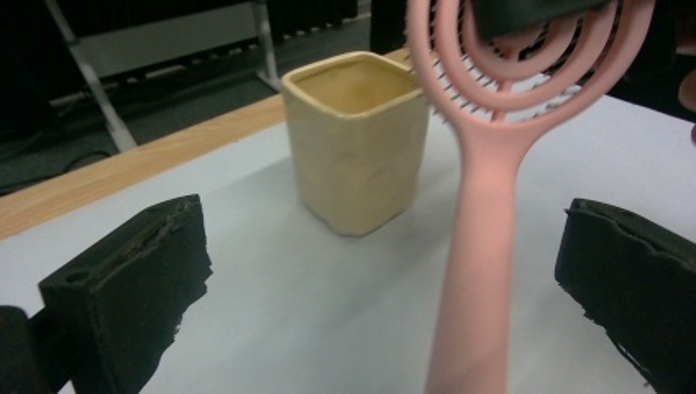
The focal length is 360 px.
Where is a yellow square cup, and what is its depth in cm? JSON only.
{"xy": [357, 140], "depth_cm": 21.2}
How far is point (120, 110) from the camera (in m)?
1.65
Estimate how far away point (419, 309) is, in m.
0.23
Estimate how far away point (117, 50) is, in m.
1.36
